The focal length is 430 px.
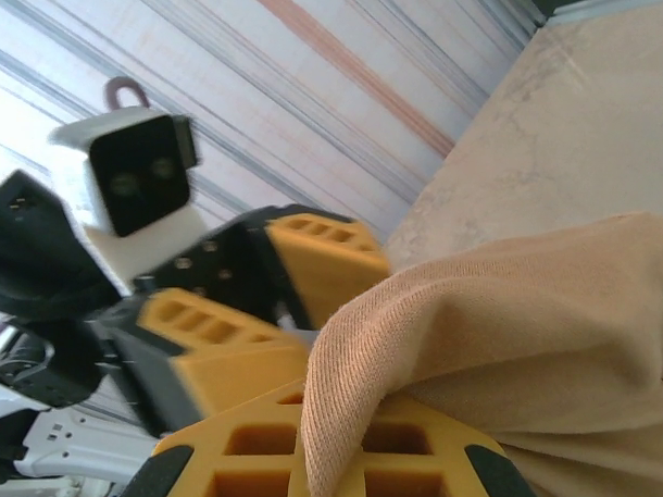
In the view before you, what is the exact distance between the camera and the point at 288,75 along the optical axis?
67.5 centimetres

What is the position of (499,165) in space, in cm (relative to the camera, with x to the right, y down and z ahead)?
(23.3, -11.5, 59.3)

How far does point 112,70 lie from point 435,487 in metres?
0.71

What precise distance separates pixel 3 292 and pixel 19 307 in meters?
0.01

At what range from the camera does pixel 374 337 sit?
6.4 cm

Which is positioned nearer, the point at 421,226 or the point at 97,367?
the point at 97,367

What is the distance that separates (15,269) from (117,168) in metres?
0.10

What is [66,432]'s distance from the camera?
42.9 centimetres

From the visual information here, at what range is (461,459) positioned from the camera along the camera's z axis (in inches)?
2.40

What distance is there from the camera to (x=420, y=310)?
69 mm

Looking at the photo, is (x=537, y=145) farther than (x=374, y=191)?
No

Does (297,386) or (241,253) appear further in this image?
(241,253)

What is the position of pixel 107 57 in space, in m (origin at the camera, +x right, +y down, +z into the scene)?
(-0.323, -0.275, 0.603)

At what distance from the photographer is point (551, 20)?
690mm

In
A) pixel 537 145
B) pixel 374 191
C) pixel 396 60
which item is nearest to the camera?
pixel 537 145

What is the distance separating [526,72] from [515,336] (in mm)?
699

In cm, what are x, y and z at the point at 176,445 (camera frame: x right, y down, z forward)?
(-2.3, 3.0, 6.4)

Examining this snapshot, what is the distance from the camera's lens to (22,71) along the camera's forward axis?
1.910ft

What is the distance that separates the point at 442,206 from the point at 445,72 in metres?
0.26

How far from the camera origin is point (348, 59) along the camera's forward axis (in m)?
0.69

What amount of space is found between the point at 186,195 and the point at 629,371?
16.3cm

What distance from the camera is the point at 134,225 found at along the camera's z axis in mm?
166

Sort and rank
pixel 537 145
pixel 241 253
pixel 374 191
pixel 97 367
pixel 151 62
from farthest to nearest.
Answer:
pixel 374 191
pixel 151 62
pixel 537 145
pixel 97 367
pixel 241 253
